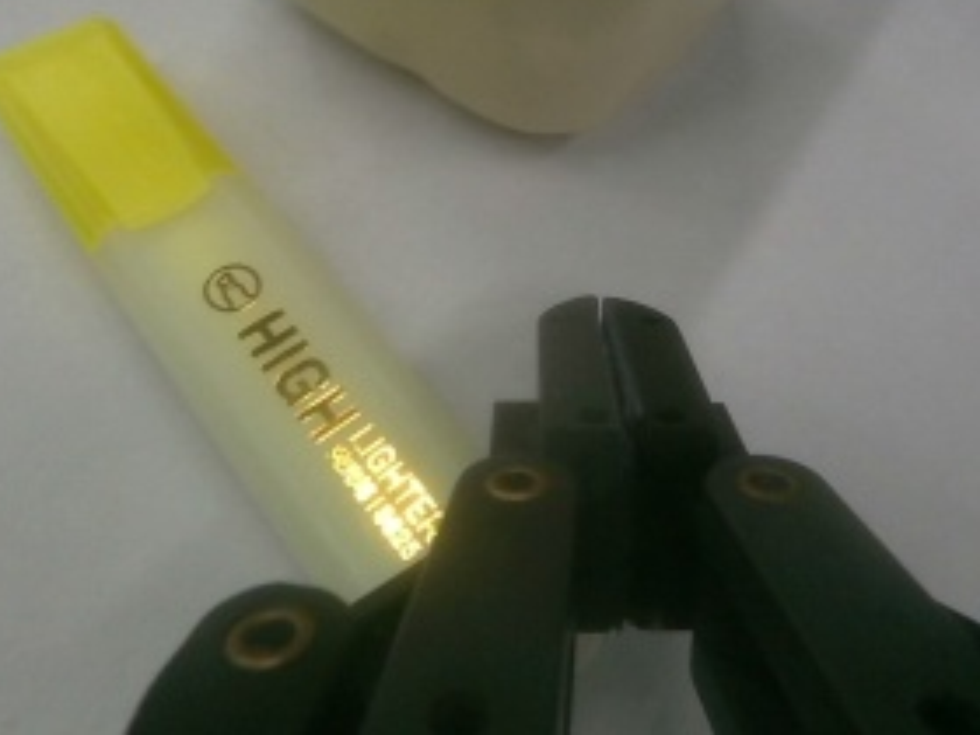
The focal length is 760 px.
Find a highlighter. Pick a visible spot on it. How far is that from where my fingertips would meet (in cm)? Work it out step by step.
Where the fingertips would meet: at (590, 365), depth ≈ 11.4 cm
Highlighter: at (341, 442), depth ≈ 9.8 cm
Forward = object depth − fingertip depth = 9.8 − 11.4 = -1.6 cm
Right of the fingertips ≈ -3.3 cm
Down from the fingertips ≈ 0.9 cm
Straight-line distance = √(forward² + right² + down²) = √((-1.6)² + (-3.3)² + 0.9²) = 3.8 cm
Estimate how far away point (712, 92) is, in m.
0.149
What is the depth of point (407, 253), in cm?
12.3
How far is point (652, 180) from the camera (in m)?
0.137
